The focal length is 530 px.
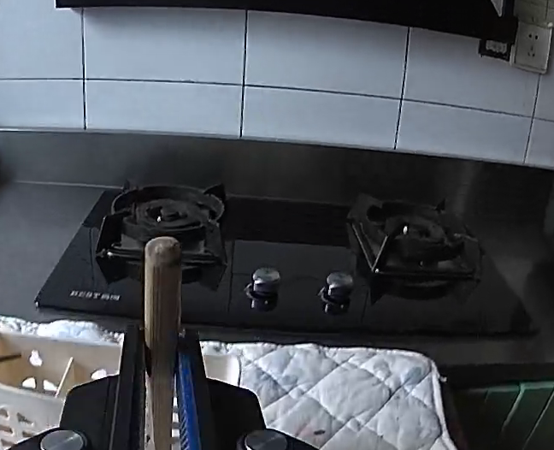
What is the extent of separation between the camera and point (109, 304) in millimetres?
696

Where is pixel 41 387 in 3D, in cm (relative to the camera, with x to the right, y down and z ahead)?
(-18.8, 13.7, 38.7)

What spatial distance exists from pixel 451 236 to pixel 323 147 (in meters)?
0.33

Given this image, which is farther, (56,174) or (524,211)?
(524,211)

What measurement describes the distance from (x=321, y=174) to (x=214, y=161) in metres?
0.22

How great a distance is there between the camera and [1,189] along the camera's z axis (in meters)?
1.01

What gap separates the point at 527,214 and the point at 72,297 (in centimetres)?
100.7

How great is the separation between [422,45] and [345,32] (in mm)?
165

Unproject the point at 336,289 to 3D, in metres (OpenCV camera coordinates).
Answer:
(0.088, 0.092, 0.759)

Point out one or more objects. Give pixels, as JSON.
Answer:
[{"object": "light wooden chopstick", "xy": [160, 314]}]

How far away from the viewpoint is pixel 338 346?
681 millimetres

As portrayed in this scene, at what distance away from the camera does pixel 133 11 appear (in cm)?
95.5

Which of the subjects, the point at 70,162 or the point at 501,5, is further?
the point at 70,162

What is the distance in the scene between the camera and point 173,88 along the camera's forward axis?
40.48 inches

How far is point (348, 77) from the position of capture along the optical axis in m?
1.04

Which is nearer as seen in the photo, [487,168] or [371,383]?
[371,383]

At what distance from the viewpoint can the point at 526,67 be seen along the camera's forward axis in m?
1.03

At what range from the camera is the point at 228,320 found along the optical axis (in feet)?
2.30
